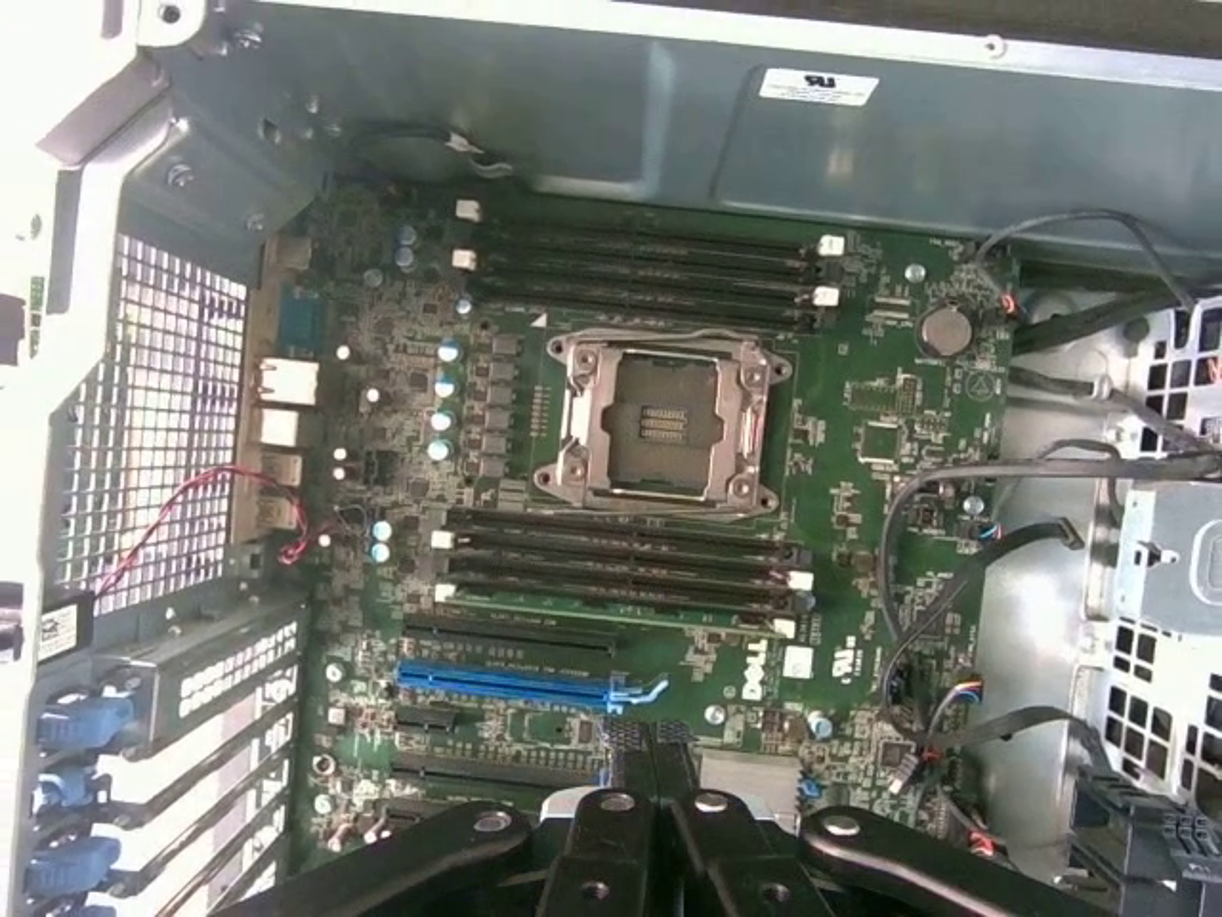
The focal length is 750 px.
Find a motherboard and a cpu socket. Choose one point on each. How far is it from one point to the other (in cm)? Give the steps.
Motherboard: at (617, 438), depth ≈ 31.9 cm
Cpu socket: at (663, 409), depth ≈ 31.9 cm
Gap in the image plane ≈ 2.3 cm
Depth gap = 31.9 - 31.9 = 0.0 cm
Distance = sqrt(gap in the image plane^2 + depth gap^2) = sqrt(2.3^2 + 0.0^2) = 2.3 cm
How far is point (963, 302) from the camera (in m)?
0.317
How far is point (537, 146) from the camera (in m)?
0.279
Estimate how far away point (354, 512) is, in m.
0.324
